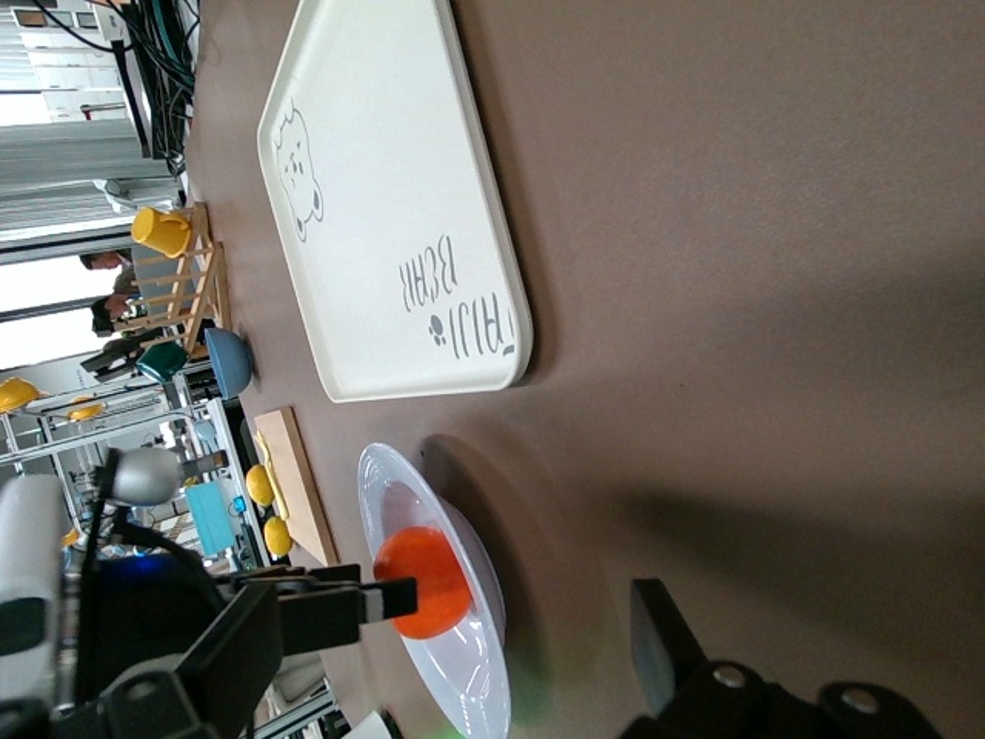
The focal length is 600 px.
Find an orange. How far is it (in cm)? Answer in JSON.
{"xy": [419, 553], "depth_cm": 39.5}
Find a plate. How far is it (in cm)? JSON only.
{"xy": [459, 662], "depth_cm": 43.4}
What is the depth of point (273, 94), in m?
0.48
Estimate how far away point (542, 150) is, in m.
0.24
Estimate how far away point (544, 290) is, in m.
0.26
